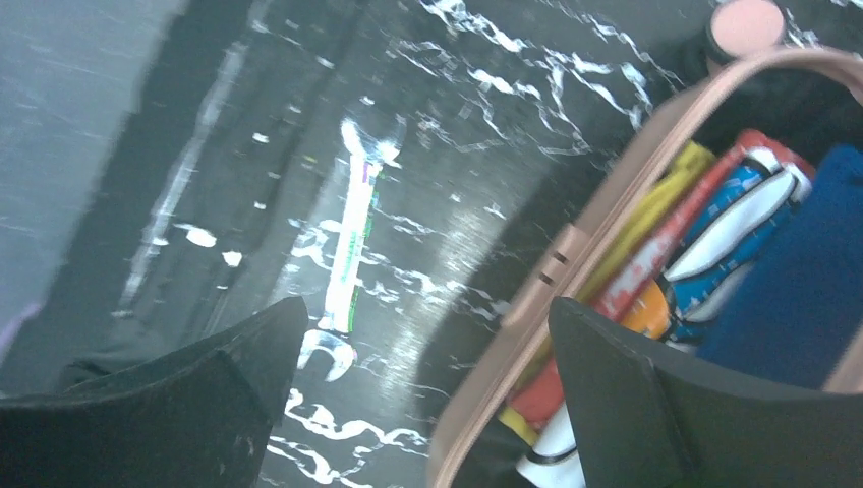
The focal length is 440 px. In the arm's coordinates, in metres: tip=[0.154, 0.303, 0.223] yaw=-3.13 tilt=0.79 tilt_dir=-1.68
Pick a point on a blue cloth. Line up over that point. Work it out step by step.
Blue cloth: at (783, 330)
Going straight down, the gripper lands at: (395, 249)
Gap right in the image: about 0.217 m
Gap up in the image: about -0.041 m
Image right, in the arm's axes = (cos(yaw), sin(yaw)) = (cos(-3.13), sin(-3.13)) = (-1.000, -0.012)
Image up, in the arm's axes = (-sin(yaw), cos(yaw)) = (0.012, -1.000)
Move = gap right * image right + gap up * image up = 0.217 * (-1.000, -0.012) + (-0.041) * (0.012, -1.000) = (-0.217, 0.038) m
Target = tip + move = (0.154, 0.303) + (-0.217, 0.038) = (-0.063, 0.341) m
Length of the move = sqrt((-0.217)^2 + 0.038^2) = 0.220 m
Already lined up (within 0.02 m)? 0.220 >= 0.02, so no
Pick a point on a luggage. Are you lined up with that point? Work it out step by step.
Luggage: at (567, 264)
Going straight down, the gripper lands at: (395, 249)
Gap right in the image: about 0.103 m
Gap up in the image: about -0.004 m
Image right, in the arm's axes = (cos(yaw), sin(yaw)) = (cos(-3.13), sin(-3.13)) = (-1.000, -0.012)
Image up, in the arm's axes = (-sin(yaw), cos(yaw)) = (0.012, -1.000)
Move = gap right * image right + gap up * image up = 0.103 * (-1.000, -0.012) + (-0.004) * (0.012, -1.000) = (-0.103, 0.003) m
Target = tip + move = (0.154, 0.303) + (-0.103, 0.003) = (0.051, 0.306) m
Length of the move = sqrt((-0.103)^2 + 0.003^2) = 0.103 m
Lined up (within 0.02 m)? 0.103 >= 0.02, so no
